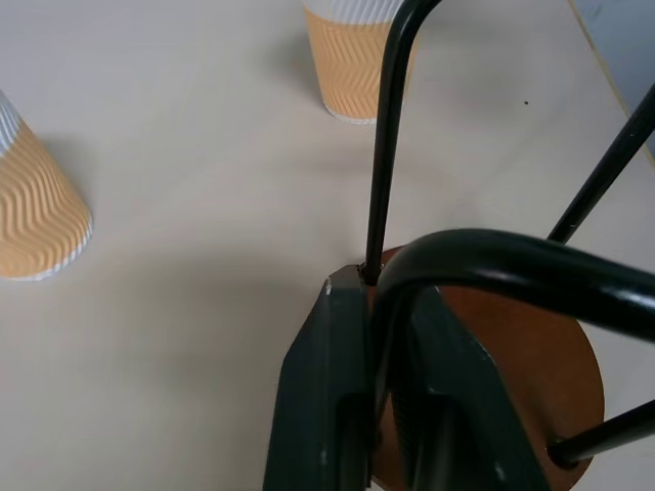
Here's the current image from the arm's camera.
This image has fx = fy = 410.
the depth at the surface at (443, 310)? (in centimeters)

about 7 cm

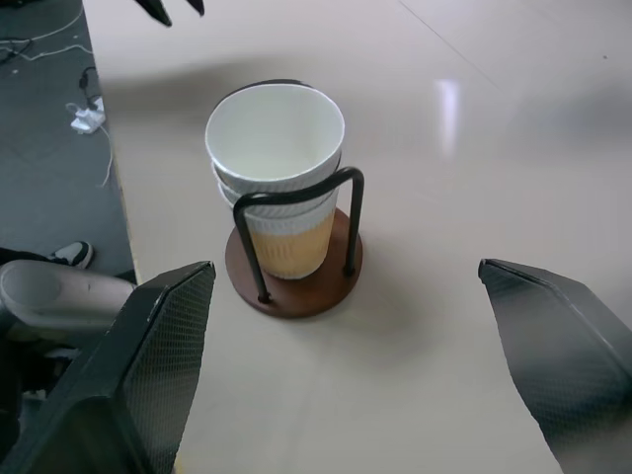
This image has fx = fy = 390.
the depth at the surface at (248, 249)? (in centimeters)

about 23 cm

